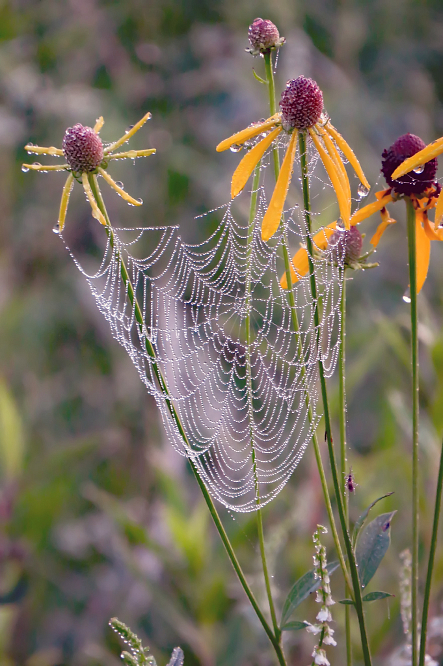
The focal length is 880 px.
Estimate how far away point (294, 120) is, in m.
0.357
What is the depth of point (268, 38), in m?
0.378
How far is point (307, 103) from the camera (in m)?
0.358
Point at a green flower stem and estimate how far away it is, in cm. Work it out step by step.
Pixel: (300, 348)
Opposite edges: (265, 56), (349, 584)
Size in pixels = √((349 - 265)² + (584 - 56)²) = 535 px
Actual size ≈ 21.9 cm
Distance = focal length × actual size / size in pixels = 880 × 21.9 / 535 = 36.0 cm
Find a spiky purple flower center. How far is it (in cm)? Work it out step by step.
Pixel: (412, 177)
Opposite edges: (397, 139), (419, 194)
Size in pixels = √((419 - 397)² + (194 - 139)²) = 59 px
Actual size ≈ 2.7 cm
Distance = focal length × actual size / size in pixels = 880 × 2.7 / 59 = 40.3 cm
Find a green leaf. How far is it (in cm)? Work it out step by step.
Pixel: (373, 547)
Opposite edges: (360, 584), (385, 514)
Size in pixels = √((385 - 360)² + (584 - 514)²) = 74 px
Actual size ≈ 3.1 cm
Distance = focal length × actual size / size in pixels = 880 × 3.1 / 74 = 36.9 cm
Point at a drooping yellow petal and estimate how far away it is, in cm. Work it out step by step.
Pixel: (279, 192)
Opposite edges: (266, 240), (296, 131)
Size in pixels = √((296 - 266)² + (240 - 131)²) = 113 px
Actual size ≈ 4.5 cm
Distance = focal length × actual size / size in pixels = 880 × 4.5 / 113 = 35.0 cm
